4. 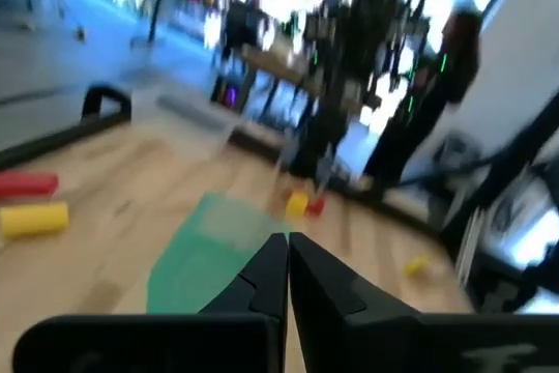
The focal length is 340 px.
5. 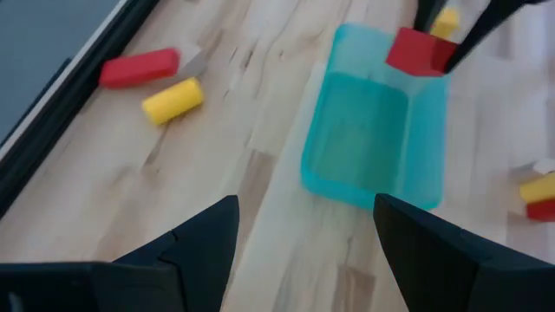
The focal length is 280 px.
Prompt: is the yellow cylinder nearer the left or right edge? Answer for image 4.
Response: left

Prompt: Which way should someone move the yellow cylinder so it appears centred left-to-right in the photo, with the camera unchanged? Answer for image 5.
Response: right

